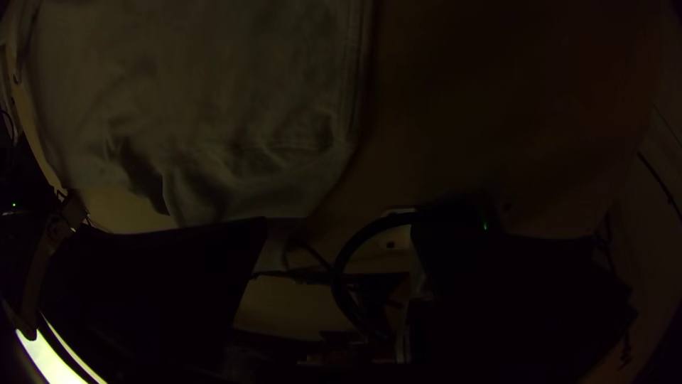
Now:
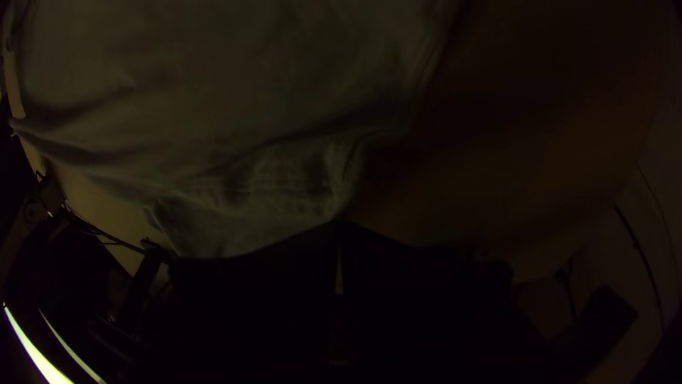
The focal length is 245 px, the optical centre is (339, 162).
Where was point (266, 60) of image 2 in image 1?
[220, 16]
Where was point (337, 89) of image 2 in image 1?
[286, 23]
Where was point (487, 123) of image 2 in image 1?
[459, 29]
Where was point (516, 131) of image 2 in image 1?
[500, 36]
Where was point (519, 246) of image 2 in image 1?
[548, 195]
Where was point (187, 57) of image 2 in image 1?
[160, 35]
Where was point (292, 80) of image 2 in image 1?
[244, 26]
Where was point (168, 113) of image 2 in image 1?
[152, 91]
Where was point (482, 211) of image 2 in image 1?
[491, 146]
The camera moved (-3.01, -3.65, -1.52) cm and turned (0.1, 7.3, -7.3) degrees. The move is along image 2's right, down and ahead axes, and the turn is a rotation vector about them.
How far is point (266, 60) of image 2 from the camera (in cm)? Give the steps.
Match in image 1: (220, 16)
Lens distortion: too large to triangulate
Depth ≈ 11.0 cm
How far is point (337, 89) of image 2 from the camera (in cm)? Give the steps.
Match in image 1: (286, 23)
Lens distortion: too large to triangulate
Depth ≈ 11.8 cm
